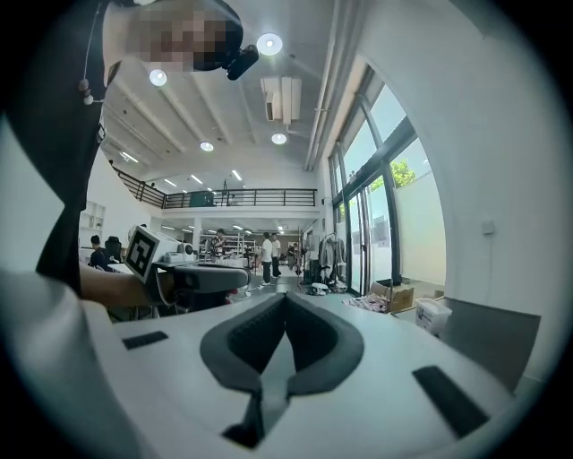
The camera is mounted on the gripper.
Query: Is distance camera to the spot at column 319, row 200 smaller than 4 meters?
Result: No.
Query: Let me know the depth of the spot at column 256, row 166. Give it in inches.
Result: Around 208.7 inches.
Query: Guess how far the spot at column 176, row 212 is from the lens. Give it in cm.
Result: Around 516.1 centimeters.
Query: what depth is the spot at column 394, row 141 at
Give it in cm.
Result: Around 138.7 centimeters.
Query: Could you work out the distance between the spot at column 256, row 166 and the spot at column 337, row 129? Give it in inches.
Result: Around 134.6 inches.
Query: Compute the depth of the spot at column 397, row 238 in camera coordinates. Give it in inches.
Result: Around 62.7 inches.
